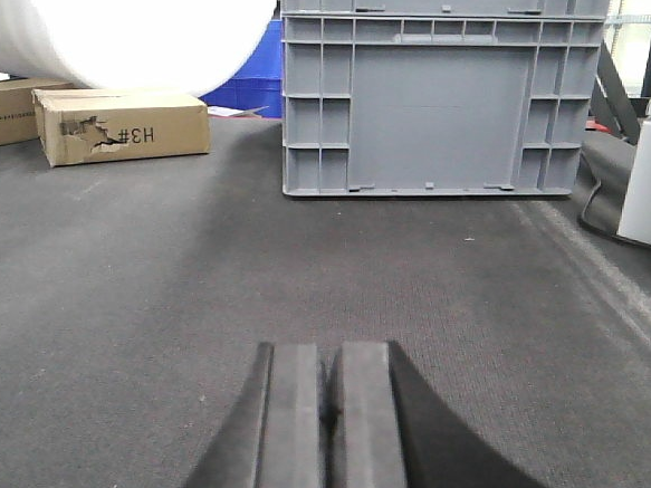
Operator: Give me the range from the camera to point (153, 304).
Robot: 47.7cm.
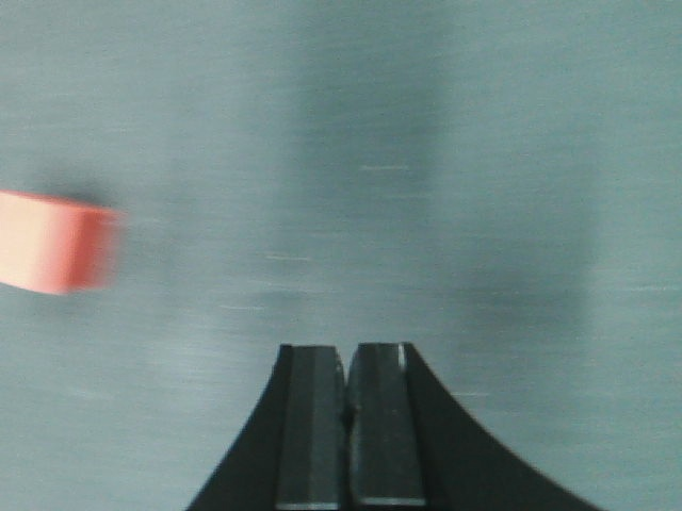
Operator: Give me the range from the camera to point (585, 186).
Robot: 20.4cm.
